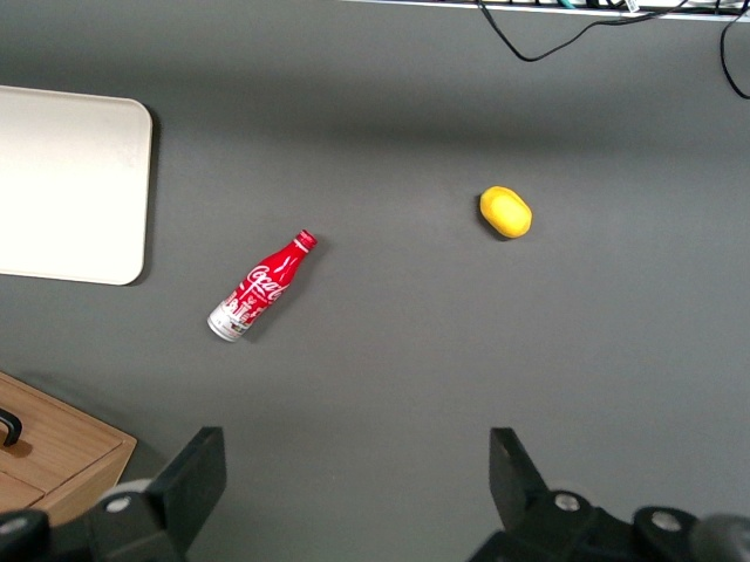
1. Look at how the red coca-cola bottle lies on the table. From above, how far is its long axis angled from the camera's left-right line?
45°
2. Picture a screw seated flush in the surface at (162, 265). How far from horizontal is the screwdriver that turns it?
90°
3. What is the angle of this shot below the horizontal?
86°
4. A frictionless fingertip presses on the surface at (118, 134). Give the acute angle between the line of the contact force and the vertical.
1°
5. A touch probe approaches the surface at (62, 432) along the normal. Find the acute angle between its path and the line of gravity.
87°
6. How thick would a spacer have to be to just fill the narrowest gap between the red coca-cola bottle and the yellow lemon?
23 centimeters
